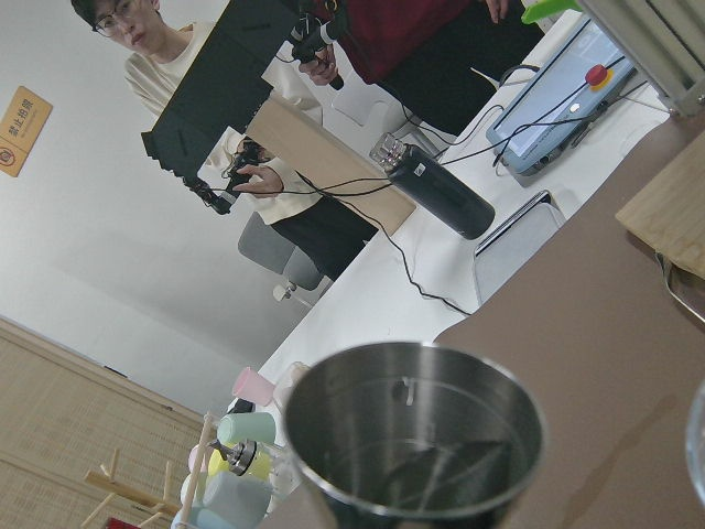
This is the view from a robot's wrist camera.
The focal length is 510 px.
farther target (the spot at (82,164), the spot at (228,490))	the spot at (82,164)
camera depth of the spot at (14,492)	1.4 m
the spot at (454,57) z-depth	1.4 m
